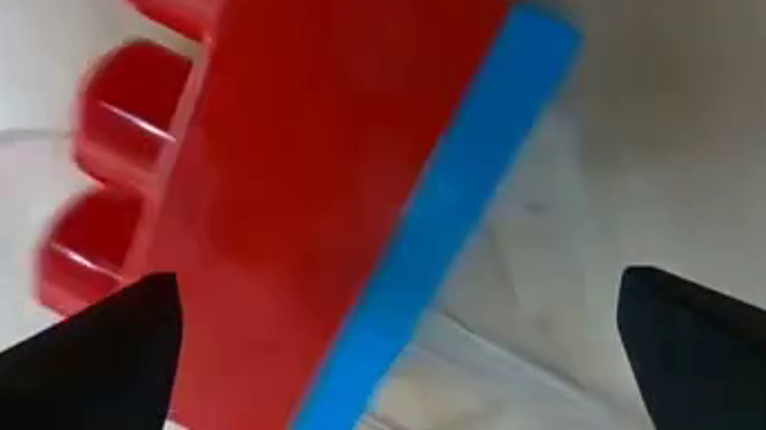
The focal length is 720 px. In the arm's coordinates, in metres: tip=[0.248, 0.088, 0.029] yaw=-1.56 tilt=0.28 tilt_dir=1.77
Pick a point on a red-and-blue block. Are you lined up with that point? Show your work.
Red-and-blue block: pixel (317, 237)
Going straight down, the gripper lands at: (419, 274)
Gap right in the image ≈ -0.017 m
Gap up in the image ≈ 0.005 m
Image right, in the arm's axes = (cos(yaw), sin(yaw)) = (cos(-1.56), sin(-1.56)) = (0.011, -1.000)
Image up, in the arm's axes = (-sin(yaw), cos(yaw)) = (1.000, 0.011)
Move = gap right × image right + gap up × image up = -0.017 × (0.011, -1.000) + 0.005 × (1.000, 0.011) = (0.005, 0.017) m
Target = tip + move = (0.248, 0.088) + (0.005, 0.017) = (0.253, 0.105) m
Distance to move = √(0.005² + 0.017²) = 0.018 m
Lined up (within 0.02 m)? 0.018 < 0.02, so yes
